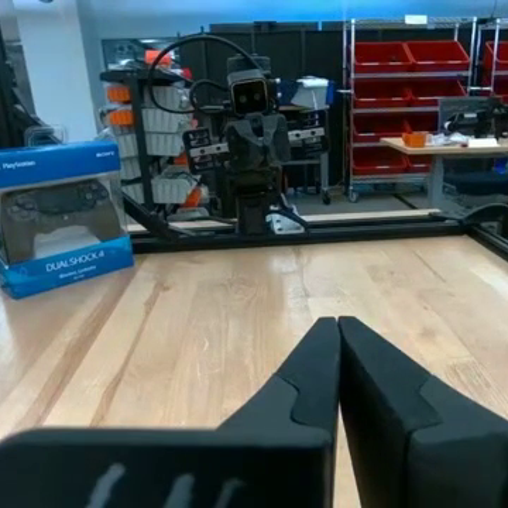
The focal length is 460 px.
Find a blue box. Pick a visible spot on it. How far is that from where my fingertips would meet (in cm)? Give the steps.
Where the fingertips would meet: at (332, 333), depth ≈ 10.9 cm
Blue box: at (48, 188), depth ≈ 58.0 cm
Forward = object depth - fingertip depth = 58.0 - 10.9 = 47.1 cm
Right of the fingertips ≈ -31.8 cm
Down from the fingertips ≈ -10.5 cm
Total distance = √(forward² + right² + down²) = √(47.1² + (-31.8)² + (-10.5)²) = 57.8 cm
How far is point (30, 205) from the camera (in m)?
0.573
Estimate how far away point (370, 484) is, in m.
0.076
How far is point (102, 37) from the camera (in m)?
4.725
